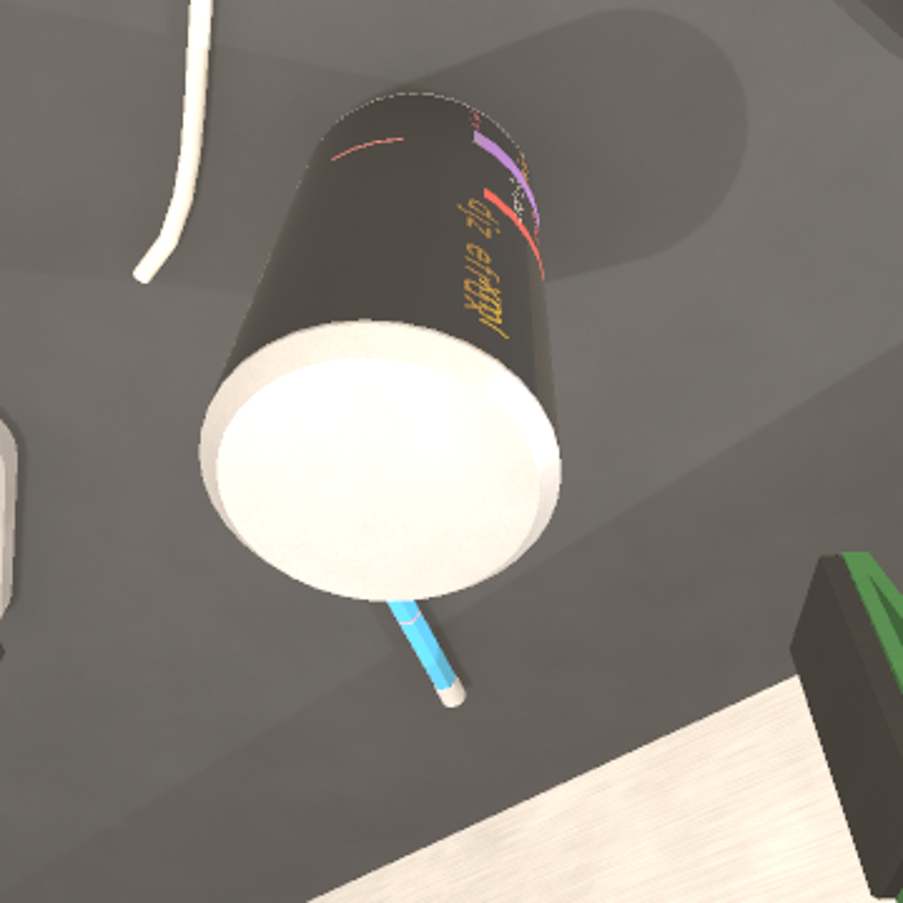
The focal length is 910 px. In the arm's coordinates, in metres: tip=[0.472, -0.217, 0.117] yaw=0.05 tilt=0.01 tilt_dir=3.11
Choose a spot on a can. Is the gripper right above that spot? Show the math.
Can: at (395, 364)
Spot straight below the gripper: (449, 78)
Offset right in the image ≈ -0.004 m
Offset up in the image ≈ -0.008 m
Image right, in the arm's axes = (cos(yaw), sin(yaw)) = (cos(0.05), sin(0.05)) = (0.999, 0.050)
Image up, in the arm's axes = (-sin(yaw), cos(yaw)) = (-0.050, 0.999)
Move = offset right * image right + offset up * image up = -0.004 * (0.999, 0.050) + (-0.008) * (-0.050, 0.999) = (-0.004, -0.008) m
Target = tip + move = (0.472, -0.217) + (-0.004, -0.008) = (0.468, -0.225) m
Length of the move = sqrt((-0.004)^2 + (-0.008)^2) = 0.009 m
Lined up (within 0.02 m)? 0.009 < 0.02, so yes
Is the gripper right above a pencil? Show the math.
Pencil: at (430, 653)
Spot straight below the gripper: (449, 78)
Offset right in the image ≈ -0.013 m
Offset up in the image ≈ -0.222 m
Image right, in the arm's axes = (cos(yaw), sin(yaw)) = (cos(0.05), sin(0.05)) = (0.999, 0.050)
Image up, in the arm's axes = (-sin(yaw), cos(yaw)) = (-0.050, 0.999)
Move = offset right * image right + offset up * image up = -0.013 * (0.999, 0.050) + (-0.222) * (-0.050, 0.999) = (-0.002, -0.222) m
Target = tip + move = (0.472, -0.217) + (-0.002, -0.222) = (0.470, -0.439) m
Length of the move = sqrt((-0.002)^2 + (-0.222)^2) = 0.222 m
Lined up (within 0.02 m)? 0.222 >= 0.02, so no
